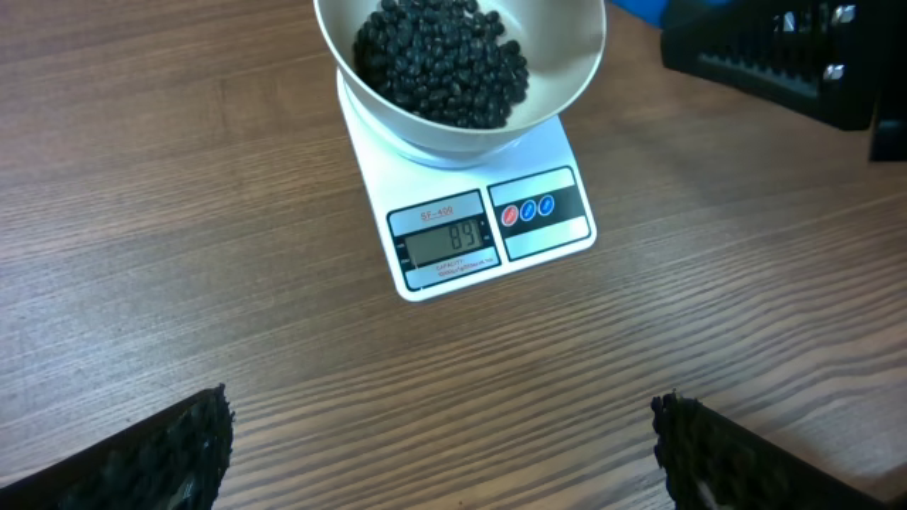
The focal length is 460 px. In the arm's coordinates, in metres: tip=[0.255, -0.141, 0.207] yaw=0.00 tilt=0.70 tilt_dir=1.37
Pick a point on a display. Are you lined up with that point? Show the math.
Display: at (452, 240)
Going straight down, the gripper lands at: (399, 379)
Gap right in the image ≈ 0.032 m
Gap up in the image ≈ 0.093 m
Image right, in the arm's axes = (cos(yaw), sin(yaw)) = (cos(0.00), sin(0.00)) = (1.000, 0.000)
Image up, in the arm's axes = (-sin(yaw), cos(yaw)) = (0.000, 1.000)
Move = gap right × image right + gap up × image up = 0.032 × (1.000, 0.000) + 0.093 × (0.000, 1.000) = (0.032, 0.093) m
Goal = tip + move = (0.255, -0.141) + (0.032, 0.093) = (0.287, -0.048) m
Length of the move = √(0.032² + 0.093²) = 0.098 m
Lined up (within 0.02 m)? 0.098 ≥ 0.02, so no
